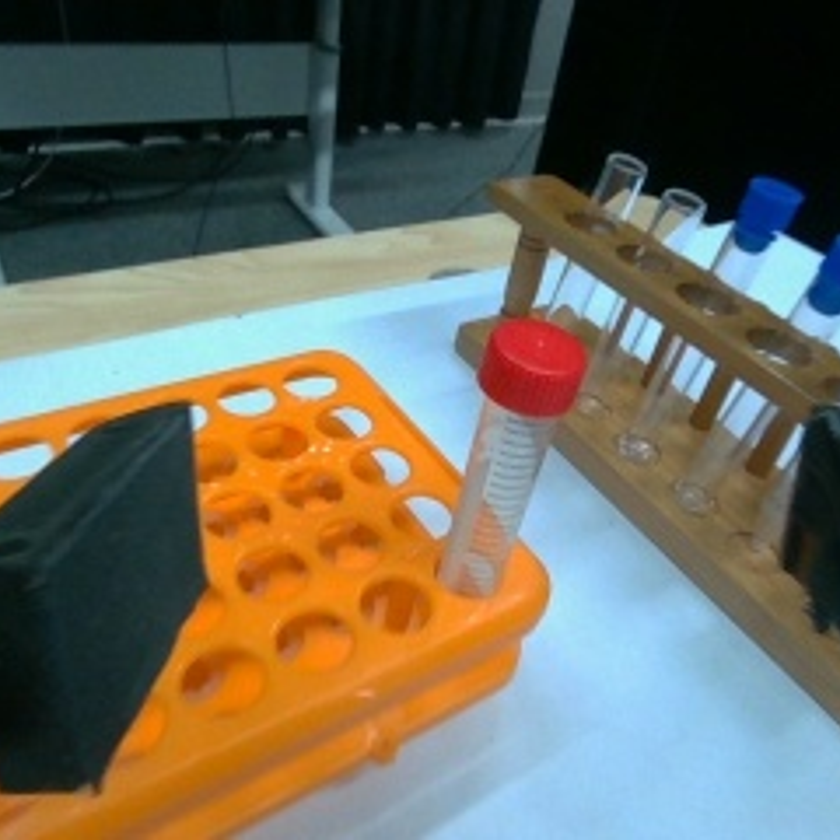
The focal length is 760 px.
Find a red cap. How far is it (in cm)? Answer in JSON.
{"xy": [533, 365], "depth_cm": 15.0}
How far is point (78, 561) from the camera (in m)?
0.067
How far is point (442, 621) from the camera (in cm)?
18.6
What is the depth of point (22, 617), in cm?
6.2
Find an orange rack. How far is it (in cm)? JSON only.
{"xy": [334, 652], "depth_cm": 17.8}
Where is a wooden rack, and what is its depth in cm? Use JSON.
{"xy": [764, 358], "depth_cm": 23.3}
